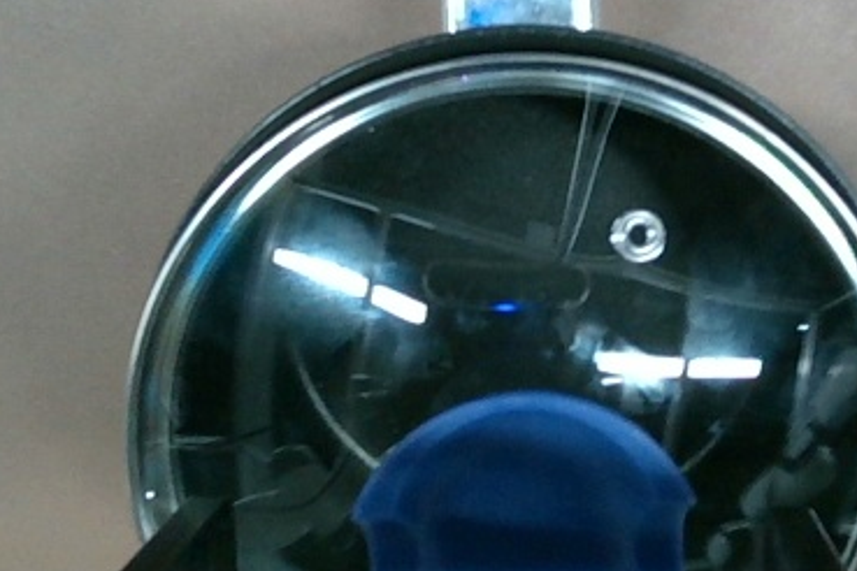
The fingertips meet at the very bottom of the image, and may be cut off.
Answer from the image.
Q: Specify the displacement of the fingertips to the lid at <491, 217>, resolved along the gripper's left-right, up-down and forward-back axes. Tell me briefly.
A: That's 0.3 centimetres left, 6.0 centimetres up and 2.3 centimetres forward.
